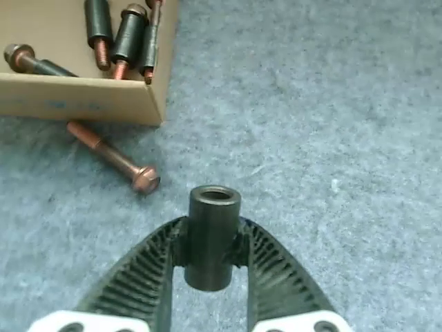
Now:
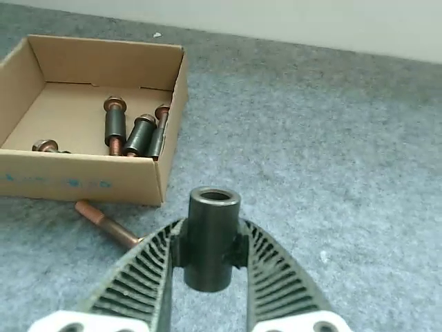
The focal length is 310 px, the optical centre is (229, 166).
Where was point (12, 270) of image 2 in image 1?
[16, 197]
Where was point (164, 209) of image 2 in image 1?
[164, 129]
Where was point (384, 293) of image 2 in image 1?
[391, 223]
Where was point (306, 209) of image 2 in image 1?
[322, 130]
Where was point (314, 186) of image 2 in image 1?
[335, 101]
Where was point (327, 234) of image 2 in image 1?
[342, 159]
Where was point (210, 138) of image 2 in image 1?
[215, 35]
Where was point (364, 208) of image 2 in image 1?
[388, 129]
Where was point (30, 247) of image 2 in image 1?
[28, 173]
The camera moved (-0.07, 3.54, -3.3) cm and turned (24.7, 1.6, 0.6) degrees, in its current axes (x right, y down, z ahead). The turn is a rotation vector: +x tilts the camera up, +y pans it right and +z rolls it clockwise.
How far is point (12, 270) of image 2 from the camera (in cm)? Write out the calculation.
In image 1: (16, 197)
Lens distortion: small
With the camera's turn undone = (16, 197) rotated by (-24.7, -1.6, -0.6) degrees = (-31, 353)
Disparity in y = 353 - 270 = 83 px
Pixels from centre = 353 - 166 = 187 px
Depth = (focal length · move down - pixels from centre · move ahead) / disparity = (310 · 3.54 - 187 · (-3.3)) / 83 = (1097.4 - (-617.1)) / 83 = 1714.5 / 83 = 20.7 cm
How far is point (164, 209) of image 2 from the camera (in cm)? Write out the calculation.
In image 1: (164, 129)
Lens distortion: small
With the camera's turn undone = (164, 129) rotated by (-24.7, -1.6, -0.6) degrees = (152, 267)
Disparity in y = 267 - 209 = 58 px
Pixels from centre = 267 - 166 = 101 px
Depth = (focal length · move down - pixels from centre · move ahead) / disparity = (310 · 3.54 - 101 · (-3.3)) / 58 = (1097.4 - (-333.3)) / 58 = 1430.7 / 58 = 24.7 cm
